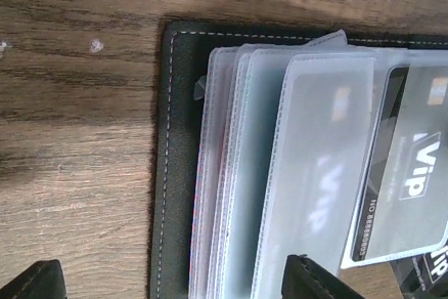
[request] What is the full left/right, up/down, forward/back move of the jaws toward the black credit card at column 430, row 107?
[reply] Move the gripper 103 mm to the right, 16 mm up and 77 mm forward.
